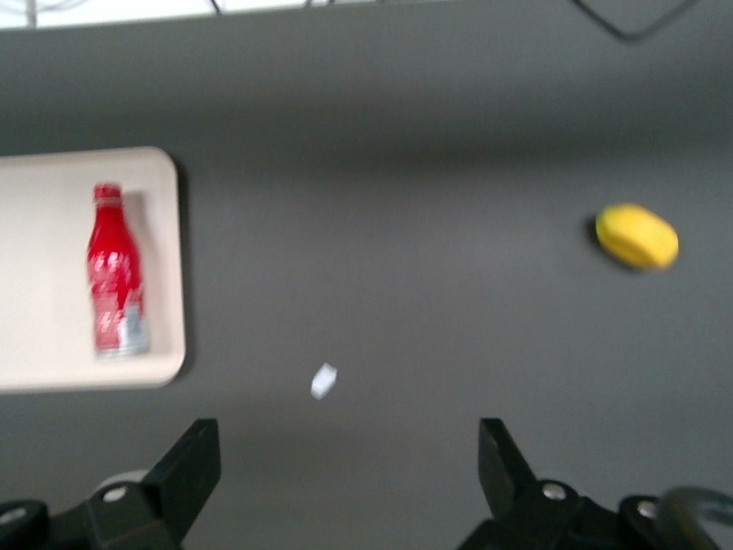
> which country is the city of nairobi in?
kenya
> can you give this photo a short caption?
robot gripper above a grey tabletop
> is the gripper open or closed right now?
it's open
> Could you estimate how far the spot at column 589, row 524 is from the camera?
Approx. 90 mm.
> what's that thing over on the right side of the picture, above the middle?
a yellow fruit, maybe a mango
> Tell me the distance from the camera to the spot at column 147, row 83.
Approx. 524 mm.
